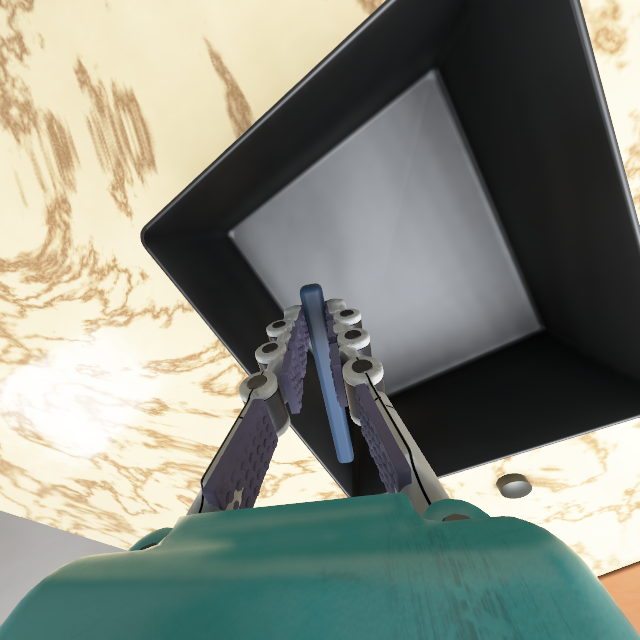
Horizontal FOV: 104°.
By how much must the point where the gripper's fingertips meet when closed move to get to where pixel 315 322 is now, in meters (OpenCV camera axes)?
(-0.001, -0.005, 0.006)

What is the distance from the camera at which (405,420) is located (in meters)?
0.311

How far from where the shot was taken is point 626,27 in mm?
218

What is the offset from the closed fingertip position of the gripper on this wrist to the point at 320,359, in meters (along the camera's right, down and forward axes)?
(0.002, 0.020, 0.018)

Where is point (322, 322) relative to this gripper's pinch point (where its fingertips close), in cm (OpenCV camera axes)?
(0.3, -0.5, 0.6)

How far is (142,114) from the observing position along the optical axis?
26.6 centimetres

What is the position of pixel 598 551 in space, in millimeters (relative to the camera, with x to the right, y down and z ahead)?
(646, 537, 575)

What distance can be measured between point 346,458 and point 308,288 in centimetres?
15.1

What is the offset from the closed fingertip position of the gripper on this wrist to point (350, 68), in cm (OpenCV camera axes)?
(2.1, -16.2, 0.4)

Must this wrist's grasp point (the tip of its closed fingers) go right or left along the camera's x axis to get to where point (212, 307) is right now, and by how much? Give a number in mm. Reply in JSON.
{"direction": "left", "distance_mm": 92}

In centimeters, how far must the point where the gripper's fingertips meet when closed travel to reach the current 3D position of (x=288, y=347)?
3.0

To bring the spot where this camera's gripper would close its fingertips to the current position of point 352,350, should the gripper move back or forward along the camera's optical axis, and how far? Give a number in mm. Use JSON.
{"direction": "back", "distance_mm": 44}

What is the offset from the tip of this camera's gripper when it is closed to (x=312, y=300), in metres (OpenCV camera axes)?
(-0.003, -0.018, 0.000)

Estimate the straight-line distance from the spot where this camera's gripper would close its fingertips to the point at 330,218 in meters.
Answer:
0.189

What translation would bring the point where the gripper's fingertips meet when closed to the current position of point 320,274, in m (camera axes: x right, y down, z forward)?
(0.003, -0.064, 0.165)

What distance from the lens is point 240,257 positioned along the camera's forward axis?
0.311m

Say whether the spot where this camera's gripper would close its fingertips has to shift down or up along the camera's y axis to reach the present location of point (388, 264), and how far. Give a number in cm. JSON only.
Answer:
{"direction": "up", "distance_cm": 7.4}

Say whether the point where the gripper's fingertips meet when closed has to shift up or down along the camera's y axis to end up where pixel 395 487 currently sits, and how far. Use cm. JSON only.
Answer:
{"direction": "down", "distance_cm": 3.5}
